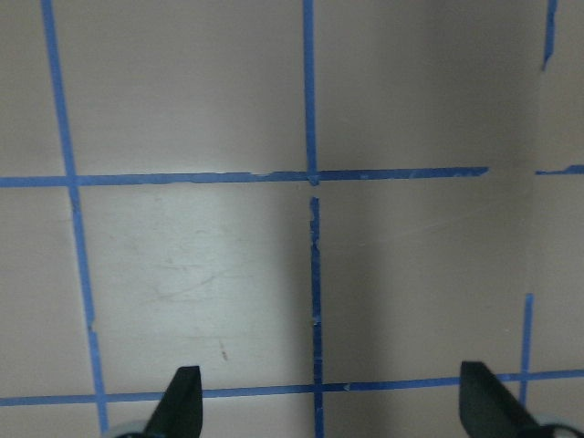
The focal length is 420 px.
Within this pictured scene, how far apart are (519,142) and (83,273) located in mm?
477

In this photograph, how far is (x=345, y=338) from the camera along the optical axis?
473 millimetres

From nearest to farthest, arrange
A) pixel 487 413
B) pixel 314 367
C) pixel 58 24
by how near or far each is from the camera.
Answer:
pixel 487 413, pixel 58 24, pixel 314 367

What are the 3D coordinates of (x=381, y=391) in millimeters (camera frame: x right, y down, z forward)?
(101, 197, 488)

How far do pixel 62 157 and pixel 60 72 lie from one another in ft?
0.26

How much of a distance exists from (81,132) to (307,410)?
384 millimetres

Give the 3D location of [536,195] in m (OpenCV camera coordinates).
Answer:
(0.261, -0.027, 0.456)

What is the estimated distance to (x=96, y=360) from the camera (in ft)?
1.51

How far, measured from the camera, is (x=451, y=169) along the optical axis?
0.45 meters

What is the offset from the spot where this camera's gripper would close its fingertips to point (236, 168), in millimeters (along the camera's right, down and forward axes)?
(-71, -111, 270)

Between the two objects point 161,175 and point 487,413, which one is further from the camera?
point 161,175

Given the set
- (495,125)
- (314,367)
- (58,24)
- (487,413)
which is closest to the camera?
(487,413)

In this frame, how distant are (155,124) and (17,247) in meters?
0.19

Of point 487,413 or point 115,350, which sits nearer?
point 487,413

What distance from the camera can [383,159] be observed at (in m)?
0.44

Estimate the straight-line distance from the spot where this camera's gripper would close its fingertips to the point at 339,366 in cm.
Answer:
33.8

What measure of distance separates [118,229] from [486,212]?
0.39 m

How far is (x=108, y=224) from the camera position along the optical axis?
43.3 cm

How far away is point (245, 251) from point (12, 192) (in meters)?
0.24

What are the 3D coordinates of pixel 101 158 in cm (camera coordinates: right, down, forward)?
(-19.2, -6.2, 42.0)

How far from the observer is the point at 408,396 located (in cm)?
49.1

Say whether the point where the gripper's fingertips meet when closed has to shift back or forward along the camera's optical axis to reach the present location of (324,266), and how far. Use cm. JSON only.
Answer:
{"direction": "forward", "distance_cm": 29.6}

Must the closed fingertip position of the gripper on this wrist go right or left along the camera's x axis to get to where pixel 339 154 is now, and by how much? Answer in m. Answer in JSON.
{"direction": "right", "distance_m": 0.034}

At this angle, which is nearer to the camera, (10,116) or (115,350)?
(10,116)

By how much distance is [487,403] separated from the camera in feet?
0.40

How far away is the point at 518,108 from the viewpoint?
0.44m

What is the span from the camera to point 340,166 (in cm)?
43.7
